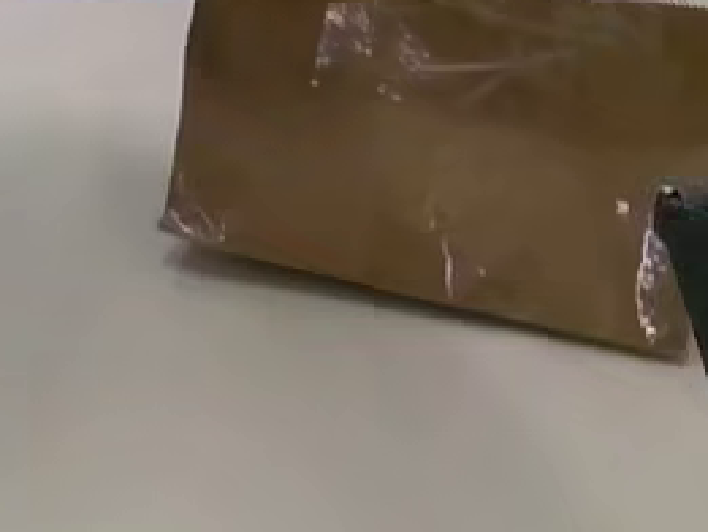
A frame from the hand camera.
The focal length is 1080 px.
From the viewpoint of this photo, the spot at (283, 128) is 410 millimeters away.
The spot at (617, 346) lies at roughly 419 millimeters from the camera.
The actual distance between the spot at (307, 58) and the spot at (283, 128) is close to 29 millimeters.
The spot at (408, 115) has a depth from the camera of 406 millimeters.
Looking through the camera, the spot at (229, 185) is about 416 millimeters away.
The range from the camera to the spot at (611, 362) is 412 millimeters.
The spot at (307, 58) has a depth from the camera of 403 millimeters.
As far as I can tell, the spot at (454, 397) is 384 millimeters from the camera.
